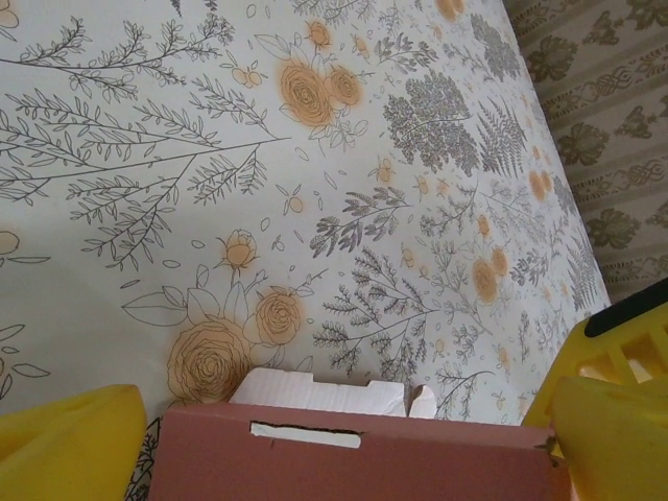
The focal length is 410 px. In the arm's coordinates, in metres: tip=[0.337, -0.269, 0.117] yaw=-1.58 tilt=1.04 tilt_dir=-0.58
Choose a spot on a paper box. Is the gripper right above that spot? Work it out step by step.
Paper box: pixel (221, 451)
Spot straight below the gripper: (204, 402)
Offset right in the picture ≈ -0.001 m
Offset up in the picture ≈ -0.015 m
Picture right, in the arm's axes = (cos(yaw), sin(yaw)) = (cos(-1.58), sin(-1.58)) = (-0.009, -1.000)
Picture up, in the arm's axes = (-sin(yaw), cos(yaw)) = (1.000, -0.009)
Move = offset right × picture right + offset up × picture up = -0.001 × (-0.009, -1.000) + (-0.015) × (1.000, -0.009) = (-0.015, 0.001) m
Goal = tip + move = (0.337, -0.269) + (-0.015, 0.001) = (0.322, -0.268) m
Distance to move = √((-0.015)² + 0.001²) = 0.015 m
Lined up (within 0.02 m)? 0.015 < 0.02, so yes
